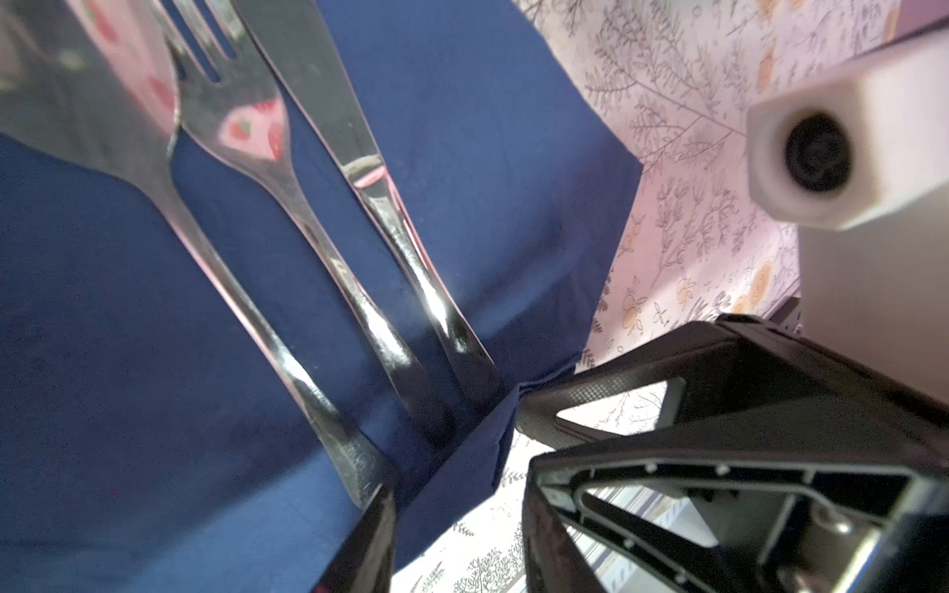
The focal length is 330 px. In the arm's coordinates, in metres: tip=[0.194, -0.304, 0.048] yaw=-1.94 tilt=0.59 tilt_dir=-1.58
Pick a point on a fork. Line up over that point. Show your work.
Fork: at (235, 120)
Going straight down, the gripper lands at: (404, 432)
Error right in the image ≈ -0.039 m
Error up in the image ≈ 0.093 m
Image right, in the arm's axes = (cos(yaw), sin(yaw)) = (cos(-1.94), sin(-1.94)) = (-0.361, -0.933)
Image up, in the arm's axes = (-sin(yaw), cos(yaw)) = (0.933, -0.361)
Move = error right · image right + error up · image up = -0.039 · (-0.361, -0.933) + 0.093 · (0.933, -0.361) = (0.101, 0.003) m
Goal = tip + move = (0.194, -0.304) + (0.101, 0.003) = (0.295, -0.301) m
Distance to move = √(0.101² + 0.003²) = 0.101 m
Already lined up (within 0.02 m)? 0.101 ≥ 0.02, so no
